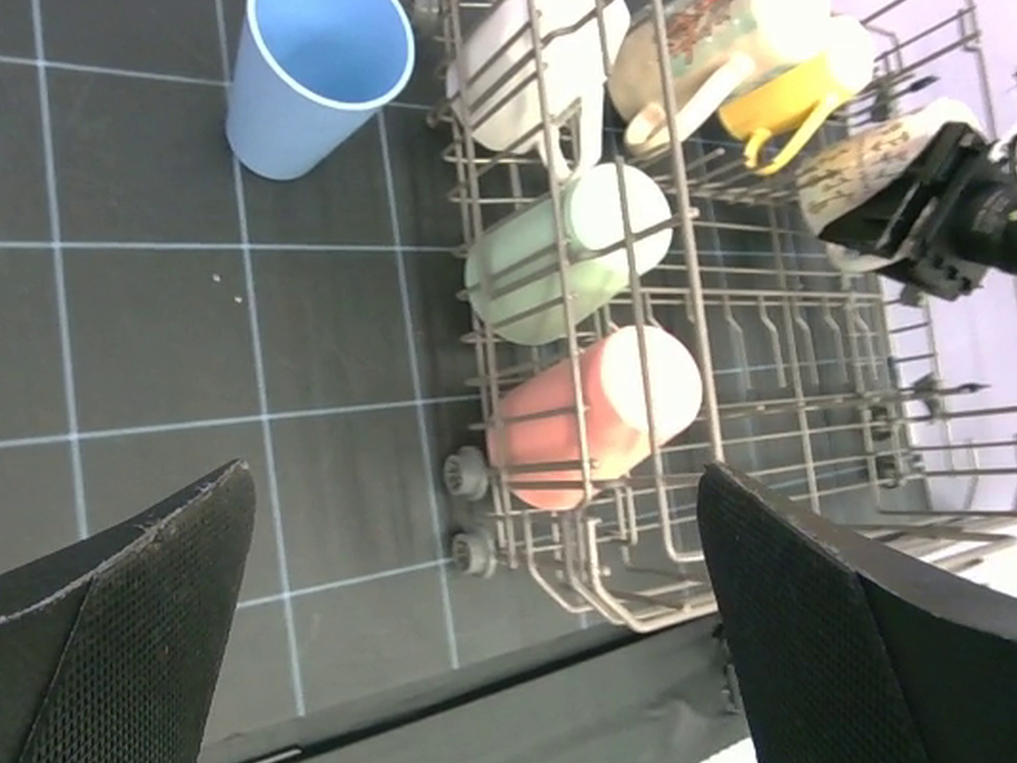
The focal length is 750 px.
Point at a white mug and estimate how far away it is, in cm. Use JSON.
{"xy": [754, 20], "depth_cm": 47.3}
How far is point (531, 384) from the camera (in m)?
0.45
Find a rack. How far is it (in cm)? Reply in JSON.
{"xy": [836, 401], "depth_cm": 71.1}
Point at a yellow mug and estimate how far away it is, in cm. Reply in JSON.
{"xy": [798, 100], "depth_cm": 58.7}
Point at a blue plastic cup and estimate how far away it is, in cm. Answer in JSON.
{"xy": [327, 42], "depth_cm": 43.7}
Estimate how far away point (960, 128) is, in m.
0.51
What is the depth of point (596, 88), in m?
0.45
